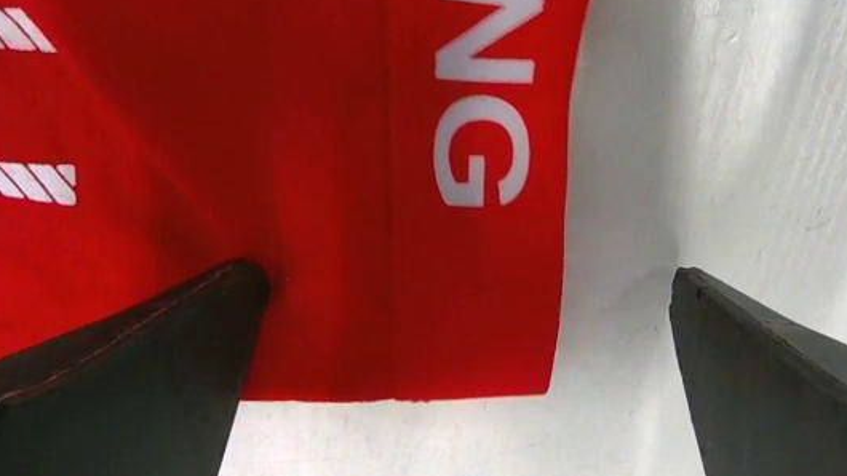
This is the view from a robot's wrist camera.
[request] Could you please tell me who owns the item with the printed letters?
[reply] I'm sorry, but I can't tell who owns it from the photo.
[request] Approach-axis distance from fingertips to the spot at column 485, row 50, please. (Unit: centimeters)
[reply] 1.8
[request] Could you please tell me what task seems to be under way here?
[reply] The gripper seems to be getting into position to grasp or handle the edge of a flat red item.
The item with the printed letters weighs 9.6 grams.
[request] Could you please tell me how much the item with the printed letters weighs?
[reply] It weighs 9.6 grams.
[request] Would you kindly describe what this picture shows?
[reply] It shows a close-up of a flat, red, fabric-like item with white lettering and striped marks, lying on a whitish surface between two dark gripper fingers.
